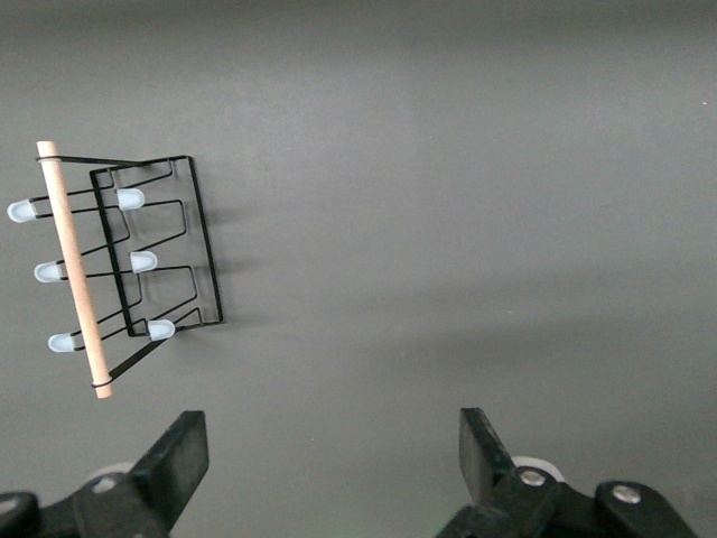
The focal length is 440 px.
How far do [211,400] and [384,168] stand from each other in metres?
0.405

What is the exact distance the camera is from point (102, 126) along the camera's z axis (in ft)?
1.806

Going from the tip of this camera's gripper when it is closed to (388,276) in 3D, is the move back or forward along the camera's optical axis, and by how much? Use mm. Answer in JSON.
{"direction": "forward", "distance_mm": 421}

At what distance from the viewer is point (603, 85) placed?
0.540m

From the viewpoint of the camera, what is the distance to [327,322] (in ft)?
1.959

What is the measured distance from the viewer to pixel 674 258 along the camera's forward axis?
579 mm

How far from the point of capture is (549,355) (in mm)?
605

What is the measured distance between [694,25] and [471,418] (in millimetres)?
640

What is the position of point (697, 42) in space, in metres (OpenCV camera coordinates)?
(0.412, -0.285, 0.531)

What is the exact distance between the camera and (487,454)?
11.7 centimetres

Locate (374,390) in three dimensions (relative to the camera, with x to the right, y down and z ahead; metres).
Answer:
(0.018, 0.165, 0.615)

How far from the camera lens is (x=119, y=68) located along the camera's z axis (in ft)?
1.766

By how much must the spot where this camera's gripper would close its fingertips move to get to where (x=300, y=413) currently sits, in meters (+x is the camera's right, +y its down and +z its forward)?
(-0.077, 0.137, 0.457)

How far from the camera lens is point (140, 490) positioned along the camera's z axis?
0.111m

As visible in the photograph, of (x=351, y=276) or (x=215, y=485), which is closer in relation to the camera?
(x=351, y=276)

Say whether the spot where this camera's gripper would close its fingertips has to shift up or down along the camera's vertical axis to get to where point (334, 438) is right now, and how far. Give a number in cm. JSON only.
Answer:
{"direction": "down", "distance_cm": 17.7}

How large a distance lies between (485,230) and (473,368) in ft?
0.633

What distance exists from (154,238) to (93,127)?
157 millimetres

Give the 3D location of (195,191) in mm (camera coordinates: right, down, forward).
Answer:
(-217, -108, 563)

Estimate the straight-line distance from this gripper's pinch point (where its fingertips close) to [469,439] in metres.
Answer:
0.054

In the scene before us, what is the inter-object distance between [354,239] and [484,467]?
0.470 metres

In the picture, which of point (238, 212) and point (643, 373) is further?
point (643, 373)

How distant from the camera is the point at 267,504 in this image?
64.9 centimetres

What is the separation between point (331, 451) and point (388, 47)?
0.553 meters
